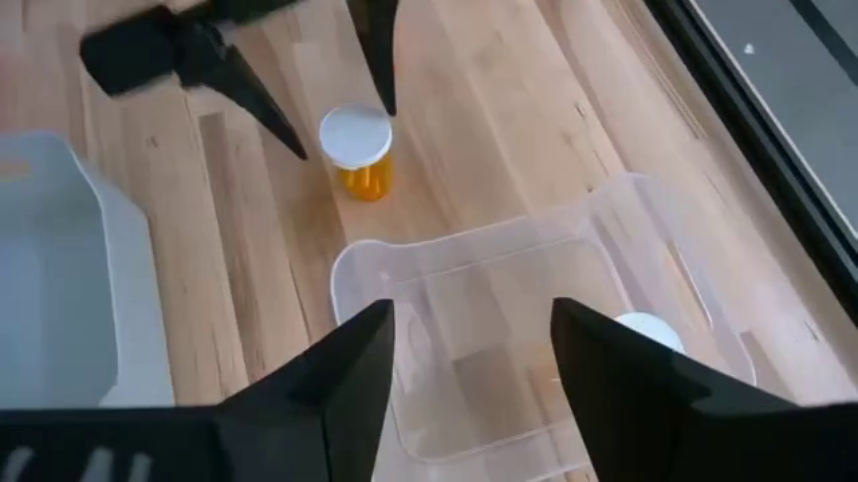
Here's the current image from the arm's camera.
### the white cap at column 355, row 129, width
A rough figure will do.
4 centimetres, roughly.

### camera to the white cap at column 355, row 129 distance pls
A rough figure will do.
Somewhere near 27 centimetres.

